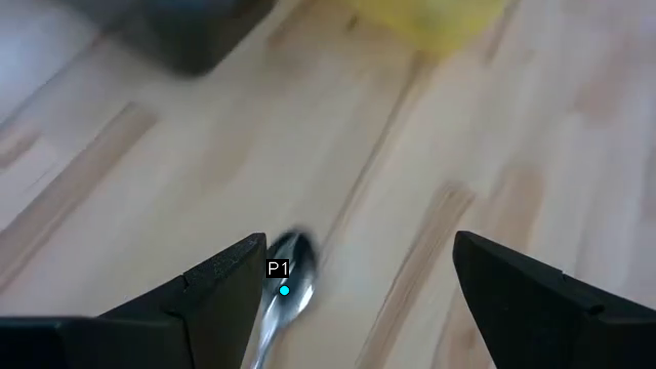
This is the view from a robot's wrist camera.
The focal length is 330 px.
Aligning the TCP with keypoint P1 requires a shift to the left.
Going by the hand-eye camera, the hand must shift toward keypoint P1 down.
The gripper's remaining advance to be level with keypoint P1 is 7.0 cm.
